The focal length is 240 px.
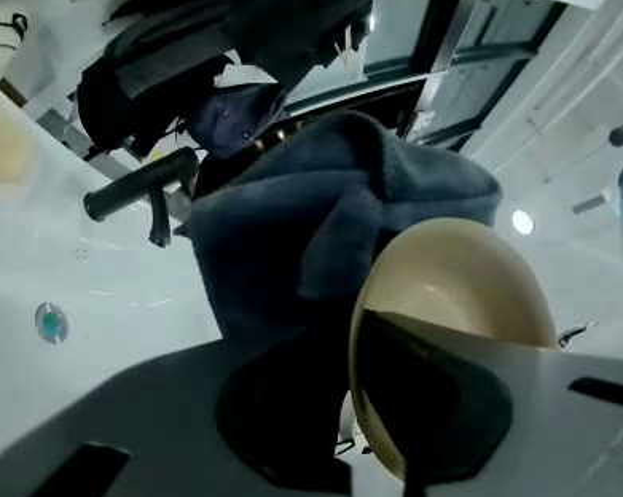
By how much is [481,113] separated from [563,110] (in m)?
1.395

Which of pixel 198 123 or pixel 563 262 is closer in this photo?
pixel 198 123

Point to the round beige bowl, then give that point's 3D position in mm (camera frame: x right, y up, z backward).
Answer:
(464, 285), at (90, -26, -129)

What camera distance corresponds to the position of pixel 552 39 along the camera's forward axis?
4.103ft

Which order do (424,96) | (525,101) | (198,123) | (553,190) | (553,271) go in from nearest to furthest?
1. (198,123)
2. (424,96)
3. (525,101)
4. (553,190)
5. (553,271)

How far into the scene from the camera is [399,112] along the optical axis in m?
2.136

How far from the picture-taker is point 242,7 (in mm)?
342

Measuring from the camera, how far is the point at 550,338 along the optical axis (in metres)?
0.107

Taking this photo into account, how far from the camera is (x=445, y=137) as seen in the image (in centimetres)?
322.0

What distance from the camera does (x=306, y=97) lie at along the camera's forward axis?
1.579 m

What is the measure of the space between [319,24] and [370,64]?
4.863 ft

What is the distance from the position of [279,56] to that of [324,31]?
150 millimetres

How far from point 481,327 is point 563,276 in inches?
198.19

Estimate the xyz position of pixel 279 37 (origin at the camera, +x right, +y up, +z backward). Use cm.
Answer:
(-9.7, 49.8, -44.2)

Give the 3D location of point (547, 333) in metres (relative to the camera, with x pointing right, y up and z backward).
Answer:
(0.140, -0.062, -0.108)

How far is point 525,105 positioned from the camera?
2.251m

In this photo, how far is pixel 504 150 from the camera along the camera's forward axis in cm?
316.0

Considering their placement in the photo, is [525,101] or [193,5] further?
[525,101]
